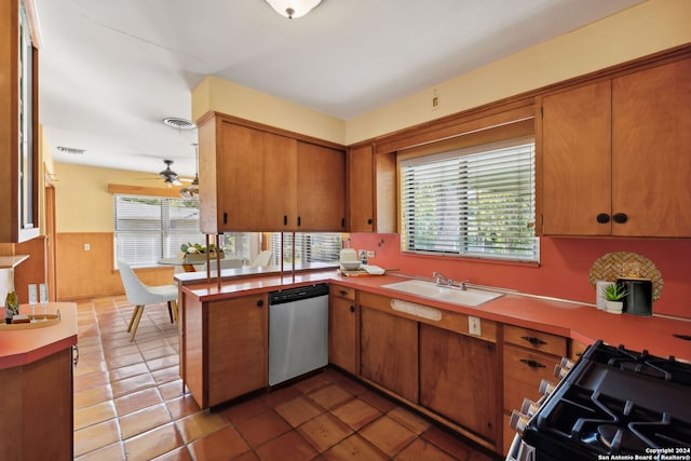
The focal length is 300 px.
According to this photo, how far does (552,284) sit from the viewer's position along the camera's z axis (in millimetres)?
2000

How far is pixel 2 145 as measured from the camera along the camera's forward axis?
109 centimetres

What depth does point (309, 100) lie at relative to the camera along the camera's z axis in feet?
9.22

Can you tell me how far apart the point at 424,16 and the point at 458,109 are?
2.63ft

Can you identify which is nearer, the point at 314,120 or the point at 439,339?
the point at 439,339

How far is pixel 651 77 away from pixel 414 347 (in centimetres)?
203

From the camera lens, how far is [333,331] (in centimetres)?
276

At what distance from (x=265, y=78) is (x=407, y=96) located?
124 centimetres

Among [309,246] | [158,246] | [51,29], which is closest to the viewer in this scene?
[51,29]

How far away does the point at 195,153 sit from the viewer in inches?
181

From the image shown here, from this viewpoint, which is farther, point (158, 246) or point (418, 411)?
point (158, 246)

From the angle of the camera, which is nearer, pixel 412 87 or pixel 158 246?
pixel 412 87

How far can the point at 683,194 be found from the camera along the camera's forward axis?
140cm

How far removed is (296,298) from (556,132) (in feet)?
7.23

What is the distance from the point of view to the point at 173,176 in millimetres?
4699

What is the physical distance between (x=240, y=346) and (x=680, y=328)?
2.60 m

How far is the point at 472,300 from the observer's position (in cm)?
224

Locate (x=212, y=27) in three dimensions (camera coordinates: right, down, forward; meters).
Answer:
(-0.79, -1.20, 1.76)

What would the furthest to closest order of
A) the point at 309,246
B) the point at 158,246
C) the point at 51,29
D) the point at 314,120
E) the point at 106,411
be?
the point at 158,246 → the point at 309,246 → the point at 314,120 → the point at 106,411 → the point at 51,29

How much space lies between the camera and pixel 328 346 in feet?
9.14

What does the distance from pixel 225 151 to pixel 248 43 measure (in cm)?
83

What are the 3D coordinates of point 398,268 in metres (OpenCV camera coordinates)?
(0.54, 0.38, 3.00)

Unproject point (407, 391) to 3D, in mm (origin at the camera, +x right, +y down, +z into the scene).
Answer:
(454, 1178, 2168)
